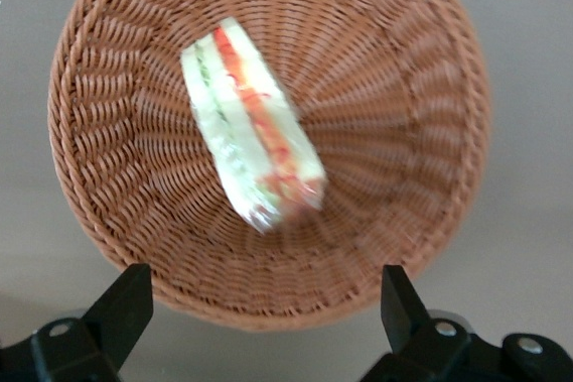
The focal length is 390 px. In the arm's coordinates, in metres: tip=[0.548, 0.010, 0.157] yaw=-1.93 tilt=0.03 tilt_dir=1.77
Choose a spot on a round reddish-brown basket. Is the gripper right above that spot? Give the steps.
Round reddish-brown basket: pixel (364, 33)
Where the gripper would land: (276, 233)
Error right in the picture: about 0.058 m
Error up in the picture: about 0.109 m
Picture right, in the arm's axes = (cos(yaw), sin(yaw)) = (cos(-1.93), sin(-1.93)) = (-0.352, -0.936)
Picture up, in the arm's axes = (-sin(yaw), cos(yaw)) = (0.936, -0.352)
Move = error right * picture right + error up * picture up = 0.058 * (-0.352, -0.936) + 0.109 * (0.936, -0.352) = (0.082, -0.093) m
Target = tip + move = (0.548, 0.010) + (0.082, -0.093) = (0.630, -0.083) m
Distance to move = sqrt(0.082^2 + (-0.093)^2) = 0.124 m
Lined up (within 0.02 m)? 0.124 >= 0.02, so no
